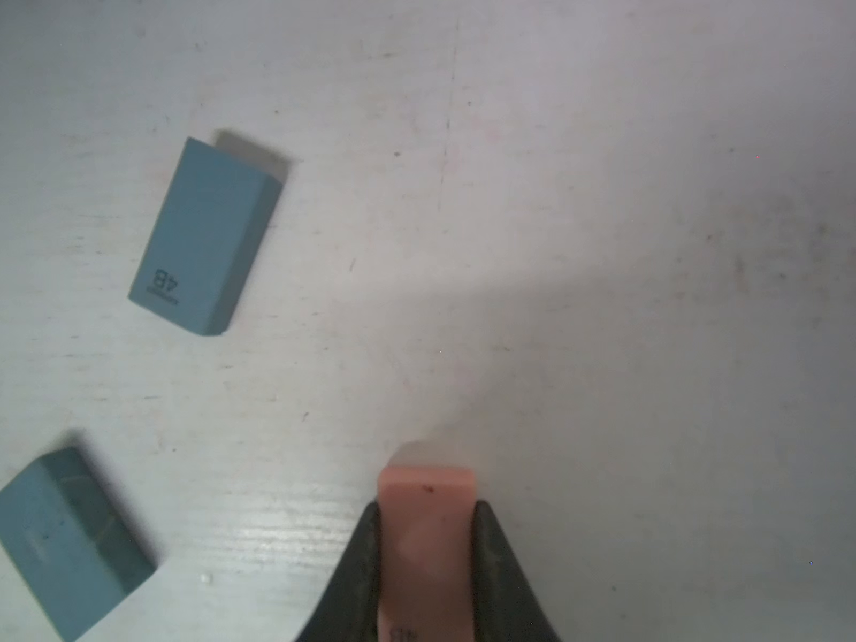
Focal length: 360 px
max dimension of the blue eraser at (221, 197) ... 39 mm
d(the pink eraser at (425, 496), the blue eraser at (221, 197)) ... 80 mm
